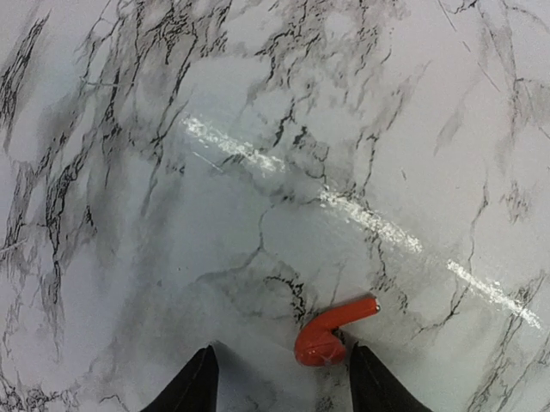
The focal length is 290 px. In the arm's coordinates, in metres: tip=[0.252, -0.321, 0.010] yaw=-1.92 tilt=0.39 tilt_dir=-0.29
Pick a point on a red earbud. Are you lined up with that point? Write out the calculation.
Red earbud: at (318, 348)
Where the gripper would land: (283, 358)
Gap right in the image ≈ 0.012 m
Gap up in the image ≈ 0.008 m
Image right, in the arm's axes = (cos(yaw), sin(yaw)) = (cos(-1.92), sin(-1.92)) = (-0.342, -0.940)
Image up, in the arm's axes = (-sin(yaw), cos(yaw)) = (0.940, -0.342)
Move = gap right × image right + gap up × image up = 0.012 × (-0.342, -0.940) + 0.008 × (0.940, -0.342) = (0.003, -0.014) m
Target = tip + move = (0.252, -0.321) + (0.003, -0.014) = (0.255, -0.335) m
Length of the move = √(0.003² + (-0.014)²) = 0.014 m
Lined up (within 0.02 m)? 0.014 < 0.02, so yes
